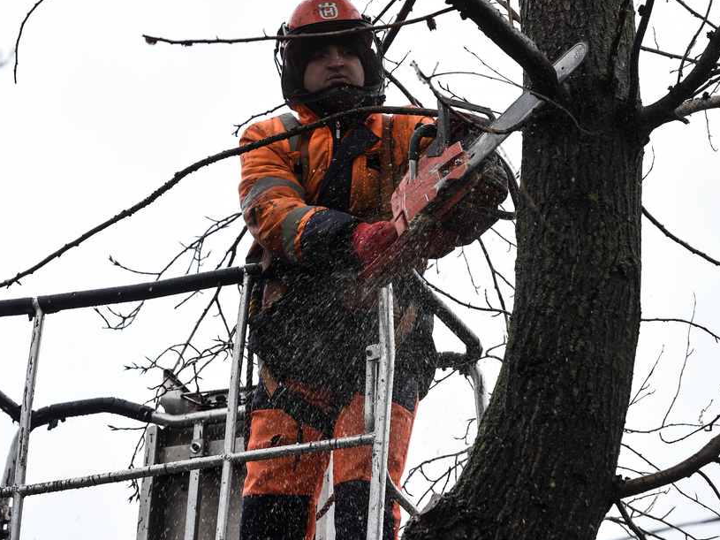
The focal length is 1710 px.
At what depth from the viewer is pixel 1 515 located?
21.9 ft

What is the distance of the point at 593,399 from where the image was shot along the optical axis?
3.44 metres

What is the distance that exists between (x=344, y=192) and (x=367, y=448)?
3.57 ft

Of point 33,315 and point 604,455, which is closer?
point 604,455

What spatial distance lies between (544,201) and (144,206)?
0.92 meters

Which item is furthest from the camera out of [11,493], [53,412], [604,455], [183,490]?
[183,490]

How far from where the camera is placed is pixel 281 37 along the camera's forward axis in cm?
377

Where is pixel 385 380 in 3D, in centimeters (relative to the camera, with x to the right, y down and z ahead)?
(7, 29, 450)

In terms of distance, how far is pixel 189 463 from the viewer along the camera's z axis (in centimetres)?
487

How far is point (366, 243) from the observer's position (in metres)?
5.03

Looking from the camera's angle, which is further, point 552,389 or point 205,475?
point 205,475

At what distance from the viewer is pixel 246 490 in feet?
18.1

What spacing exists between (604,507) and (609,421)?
7.0 inches

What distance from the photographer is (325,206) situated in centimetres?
601

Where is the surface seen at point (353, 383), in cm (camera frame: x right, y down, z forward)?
(-2, 37, 553)

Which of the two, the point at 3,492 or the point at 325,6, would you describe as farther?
the point at 325,6

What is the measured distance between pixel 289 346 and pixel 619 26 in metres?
2.47

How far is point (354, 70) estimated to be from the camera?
21.7 feet

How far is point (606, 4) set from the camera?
433 centimetres

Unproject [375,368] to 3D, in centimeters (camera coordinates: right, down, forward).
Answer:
(4, 27, 467)

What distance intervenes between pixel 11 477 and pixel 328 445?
9.82 feet

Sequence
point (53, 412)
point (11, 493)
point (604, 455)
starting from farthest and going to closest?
point (53, 412) → point (11, 493) → point (604, 455)

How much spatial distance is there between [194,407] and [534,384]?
14.6 feet
